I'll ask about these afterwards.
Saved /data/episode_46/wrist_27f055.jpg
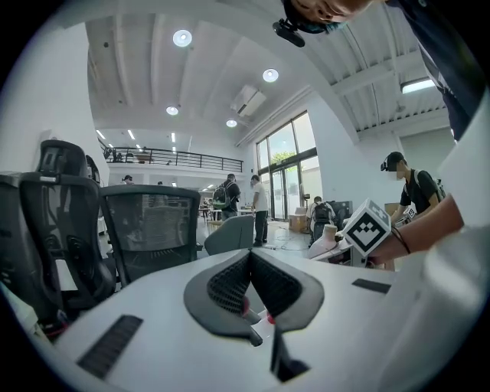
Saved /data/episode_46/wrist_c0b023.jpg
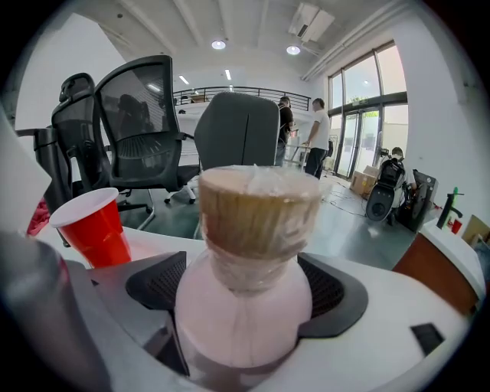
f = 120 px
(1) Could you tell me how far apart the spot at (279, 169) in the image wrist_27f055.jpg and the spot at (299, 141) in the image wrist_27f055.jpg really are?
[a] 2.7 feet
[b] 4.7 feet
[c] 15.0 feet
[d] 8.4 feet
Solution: [b] 4.7 feet
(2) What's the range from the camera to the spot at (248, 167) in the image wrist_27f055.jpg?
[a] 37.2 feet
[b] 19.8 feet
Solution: [b] 19.8 feet
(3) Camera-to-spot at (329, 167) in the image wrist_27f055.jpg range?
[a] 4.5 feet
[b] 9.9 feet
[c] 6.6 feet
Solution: [b] 9.9 feet
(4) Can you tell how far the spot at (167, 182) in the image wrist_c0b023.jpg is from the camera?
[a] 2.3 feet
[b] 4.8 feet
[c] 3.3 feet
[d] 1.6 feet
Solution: [d] 1.6 feet
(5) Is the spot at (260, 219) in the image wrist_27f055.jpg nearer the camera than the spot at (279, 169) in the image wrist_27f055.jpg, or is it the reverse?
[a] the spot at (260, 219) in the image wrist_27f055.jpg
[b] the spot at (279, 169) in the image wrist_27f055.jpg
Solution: [a] the spot at (260, 219) in the image wrist_27f055.jpg
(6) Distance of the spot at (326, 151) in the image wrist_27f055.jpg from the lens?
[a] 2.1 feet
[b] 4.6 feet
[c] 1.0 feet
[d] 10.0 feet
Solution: [d] 10.0 feet
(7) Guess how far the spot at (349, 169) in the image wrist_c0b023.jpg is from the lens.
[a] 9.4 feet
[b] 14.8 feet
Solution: [a] 9.4 feet
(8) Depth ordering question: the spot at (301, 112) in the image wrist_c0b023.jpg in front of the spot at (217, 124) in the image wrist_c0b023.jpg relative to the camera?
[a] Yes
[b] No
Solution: [b] No
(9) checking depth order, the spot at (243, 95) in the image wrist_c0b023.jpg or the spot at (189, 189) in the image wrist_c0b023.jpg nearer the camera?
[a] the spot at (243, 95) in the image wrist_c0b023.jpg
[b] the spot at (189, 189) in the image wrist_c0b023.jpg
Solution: [a] the spot at (243, 95) in the image wrist_c0b023.jpg
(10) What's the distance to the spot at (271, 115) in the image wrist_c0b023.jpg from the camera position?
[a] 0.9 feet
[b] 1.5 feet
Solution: [b] 1.5 feet
